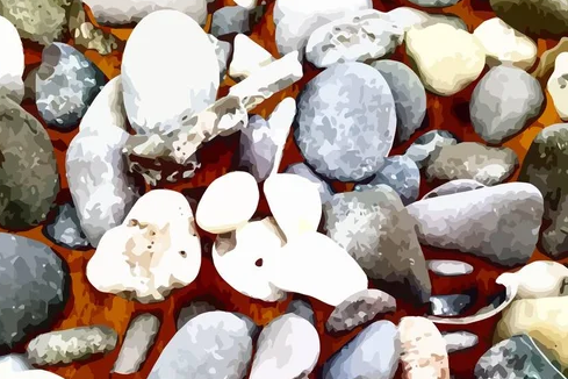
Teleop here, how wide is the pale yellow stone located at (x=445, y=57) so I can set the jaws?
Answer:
I'd say 2.0 centimeters.
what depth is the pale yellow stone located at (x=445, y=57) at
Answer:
Approximately 31.8 centimeters.
